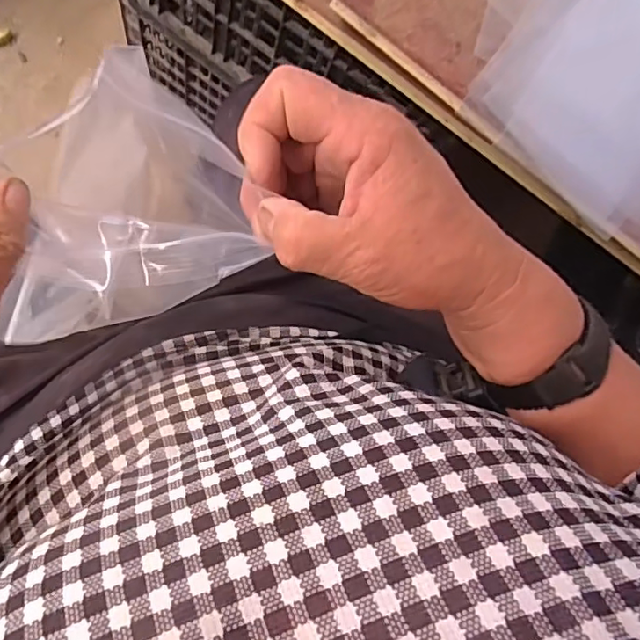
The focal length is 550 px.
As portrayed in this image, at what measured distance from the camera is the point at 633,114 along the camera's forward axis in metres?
0.550

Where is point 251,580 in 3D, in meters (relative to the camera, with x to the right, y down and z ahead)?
(-0.022, 0.085, 0.168)

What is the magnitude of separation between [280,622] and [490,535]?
0.072 m

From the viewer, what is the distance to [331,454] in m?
0.204

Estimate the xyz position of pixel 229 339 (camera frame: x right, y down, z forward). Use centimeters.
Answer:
(-5.9, 1.5, 34.2)

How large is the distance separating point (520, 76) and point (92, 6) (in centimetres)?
87.1

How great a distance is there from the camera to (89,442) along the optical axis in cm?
25.9

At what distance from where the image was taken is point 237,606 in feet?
0.533

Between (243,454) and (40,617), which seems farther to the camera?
(243,454)

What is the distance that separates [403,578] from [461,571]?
0.017 metres

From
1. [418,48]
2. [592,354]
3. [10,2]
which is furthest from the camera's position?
[10,2]

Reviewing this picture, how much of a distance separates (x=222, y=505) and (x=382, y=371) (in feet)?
0.455

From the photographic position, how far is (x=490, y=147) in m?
0.536

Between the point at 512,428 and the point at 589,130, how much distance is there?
414 mm

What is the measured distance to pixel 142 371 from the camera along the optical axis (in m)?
0.320

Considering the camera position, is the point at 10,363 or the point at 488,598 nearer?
the point at 488,598

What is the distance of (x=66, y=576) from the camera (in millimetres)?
173

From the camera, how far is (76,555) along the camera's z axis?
0.591 feet

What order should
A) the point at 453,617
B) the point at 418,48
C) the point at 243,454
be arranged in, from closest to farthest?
the point at 453,617
the point at 243,454
the point at 418,48

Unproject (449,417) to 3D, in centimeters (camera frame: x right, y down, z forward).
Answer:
(5.1, 4.1, 22.4)

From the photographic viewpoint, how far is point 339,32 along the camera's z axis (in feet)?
1.738

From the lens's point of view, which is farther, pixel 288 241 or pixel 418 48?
pixel 418 48

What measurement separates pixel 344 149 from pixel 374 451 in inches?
4.57
